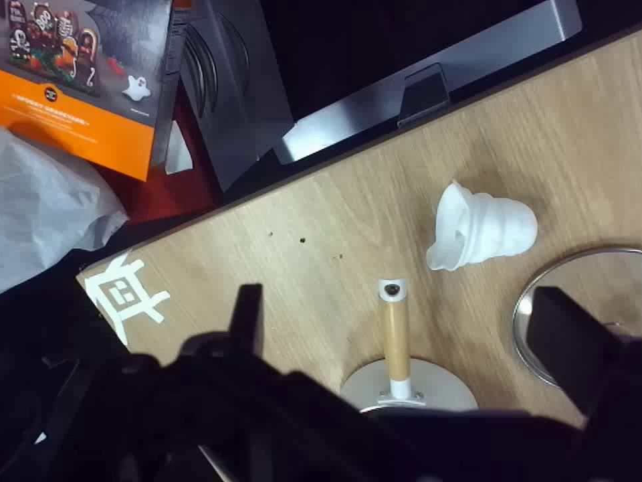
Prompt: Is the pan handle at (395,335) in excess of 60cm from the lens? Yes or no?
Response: no

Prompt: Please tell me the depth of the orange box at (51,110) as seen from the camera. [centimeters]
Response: 71.0cm or so.

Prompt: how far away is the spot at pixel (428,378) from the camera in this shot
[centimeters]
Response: I'd say 53.8cm.

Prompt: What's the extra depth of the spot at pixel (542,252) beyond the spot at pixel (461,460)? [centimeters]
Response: Estimated 39.8cm.

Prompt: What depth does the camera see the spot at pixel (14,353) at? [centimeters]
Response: Maybe 133.1cm.

